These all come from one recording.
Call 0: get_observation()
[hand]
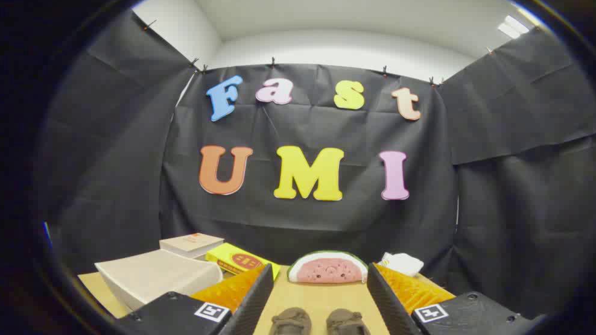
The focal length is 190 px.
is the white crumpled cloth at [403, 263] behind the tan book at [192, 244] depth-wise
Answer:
Nope
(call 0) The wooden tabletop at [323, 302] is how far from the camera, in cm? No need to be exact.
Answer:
The depth is 45 cm.
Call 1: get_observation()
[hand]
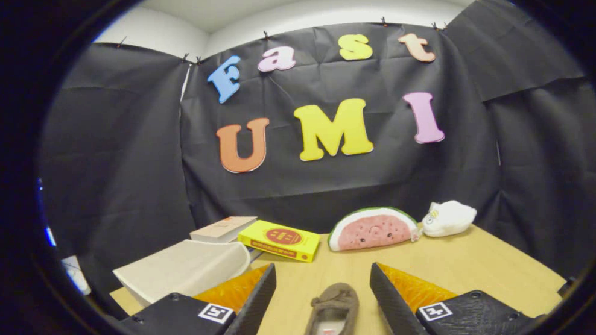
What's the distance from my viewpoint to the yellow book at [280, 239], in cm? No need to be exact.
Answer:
The depth is 59 cm.
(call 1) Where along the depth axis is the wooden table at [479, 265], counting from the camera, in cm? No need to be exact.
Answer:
Close to 24 cm.
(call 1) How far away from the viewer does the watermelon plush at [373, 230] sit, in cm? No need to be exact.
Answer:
About 53 cm.
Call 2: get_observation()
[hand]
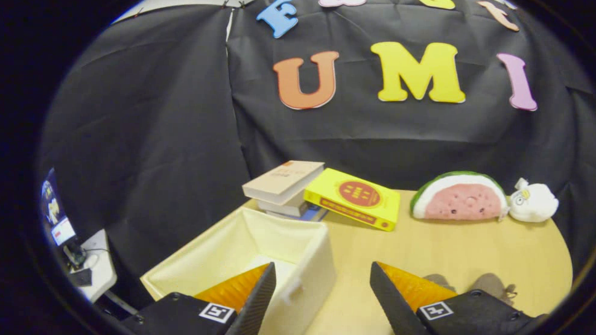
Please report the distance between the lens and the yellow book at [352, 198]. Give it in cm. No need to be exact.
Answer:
Somewhere near 50 cm.
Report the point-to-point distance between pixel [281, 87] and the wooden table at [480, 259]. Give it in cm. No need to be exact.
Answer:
Straight line: 105 cm.
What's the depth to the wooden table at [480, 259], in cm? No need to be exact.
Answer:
Estimated at 23 cm.
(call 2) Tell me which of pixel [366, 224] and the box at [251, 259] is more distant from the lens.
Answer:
The farther one is pixel [366, 224].
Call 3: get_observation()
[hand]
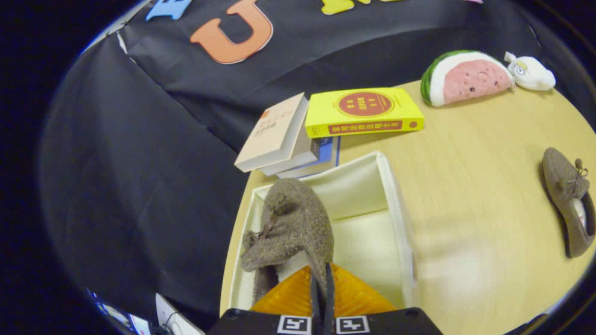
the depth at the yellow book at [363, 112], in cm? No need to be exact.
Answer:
Depth: 40 cm.
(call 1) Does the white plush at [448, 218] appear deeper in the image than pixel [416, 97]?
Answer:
Nope
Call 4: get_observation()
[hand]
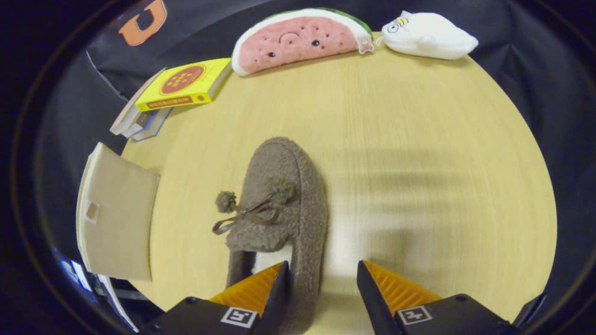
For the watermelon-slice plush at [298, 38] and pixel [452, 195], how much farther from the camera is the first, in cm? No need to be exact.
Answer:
13 cm, approximately.
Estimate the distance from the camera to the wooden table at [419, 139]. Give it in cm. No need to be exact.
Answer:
Looks like 20 cm.
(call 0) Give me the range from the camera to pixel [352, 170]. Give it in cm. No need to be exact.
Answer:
Its depth is about 100 cm.
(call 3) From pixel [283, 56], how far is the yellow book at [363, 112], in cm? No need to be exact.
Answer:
Roughly 44 cm in a straight line.
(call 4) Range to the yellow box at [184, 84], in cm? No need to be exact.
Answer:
About 39 cm.
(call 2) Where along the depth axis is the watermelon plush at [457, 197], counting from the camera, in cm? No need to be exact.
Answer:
The watermelon plush at [457, 197] sits about 37 cm away.
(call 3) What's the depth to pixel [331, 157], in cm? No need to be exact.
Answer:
43 cm or so.
